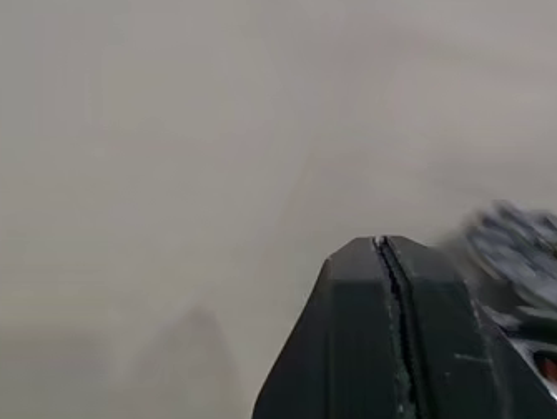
> Estimate the distance from the camera to the spot at pixel (431, 333). Report lengths in inches. Number only.
2.7
> Estimate the distance from the camera to the spot at pixel (173, 326). Report lengths in inches. Number only.
7.1
> Estimate the distance from the camera to the spot at pixel (345, 335). Report lengths in inches. Number only.
2.7
